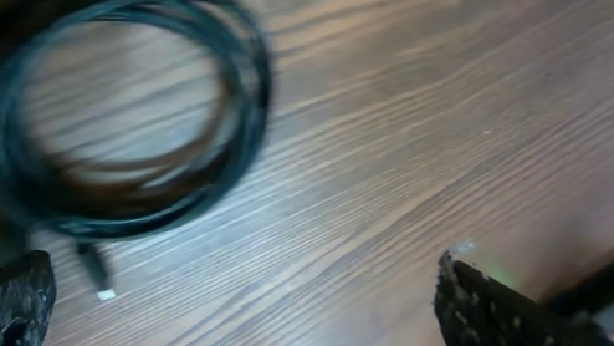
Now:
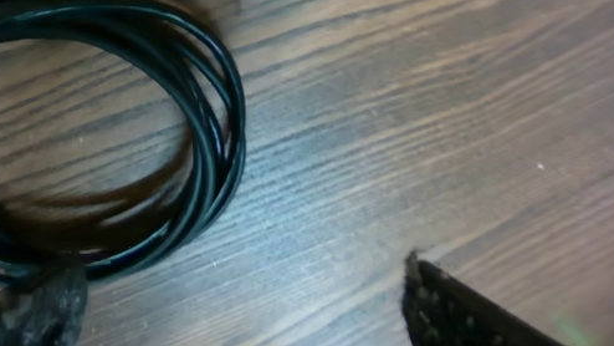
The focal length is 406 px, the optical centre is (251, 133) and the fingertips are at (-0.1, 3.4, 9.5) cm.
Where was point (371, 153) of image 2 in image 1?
[363, 122]
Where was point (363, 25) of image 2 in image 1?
[364, 17]
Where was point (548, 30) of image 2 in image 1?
[495, 25]
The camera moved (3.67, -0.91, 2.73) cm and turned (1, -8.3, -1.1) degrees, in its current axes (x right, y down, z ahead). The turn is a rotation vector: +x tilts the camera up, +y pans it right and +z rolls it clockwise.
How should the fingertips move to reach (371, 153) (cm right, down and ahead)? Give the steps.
In image 1: (363, 122)
Lens distortion: small
Without the rotation = (363, 122) rotated by (-1, 8.3, 1.1) degrees = (429, 132)
Parallax in x = 429 − 371 = 58 px
Pixels from centre = 429 − 251 = 178 px
Depth = (focal length × move right − pixels from centre × move ahead) / parallax = (406 × 3.67 − 178 × 2.73) / 58 = (1490.02 − 485.94) / 58 = 1004.08 / 58 = 17.3 cm
Right of the camera = (x − centre x) × depth / focal length = (371 − 251) × 17.3 / 406 = 5.1 cm
Down from the camera = (y − centre y) × depth / focal length = (153 − 133) × 17.3 / 406 = 0.9 cm
Offset = (right, down, depth) − fingertips = (5.1, 0.9, 17.3) − (-0.1, 3.4, 9.5) = (5.2, -2.5, 7.8) cm
Between the fingers? no
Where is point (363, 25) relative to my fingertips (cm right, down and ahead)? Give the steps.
In image 1: (364, 17)
Lens distortion: small
Without the rotation = (364, 17) rotated by (-1, 8.3, 1.1) degrees = (432, 22)
Parallax in x = 432 − 363 = 69 px
Pixels from centre = 432 − 251 = 181 px
Depth = (focal length × move right − pixels from centre × move ahead) / parallax = (406 × 3.67 − 181 × 2.73) / 69 = (1490.02 − 494.13) / 69 = 995.89 / 69 = 14.4 cm
Right of the camera = (x − centre x) × depth / focal length = (363 − 251) × 14.4 / 406 = 4.0 cm
Down from the camera = (y − centre y) × depth / focal length = (25 − 133) × 14.4 / 406 = -3.8 cm
Offset = (right, down, depth) − fingertips = (4.0, -3.8, 14.4) − (-0.1, 3.4, 9.5) = (4.1, -7.2, 4.9) cm
Between the fingers? no
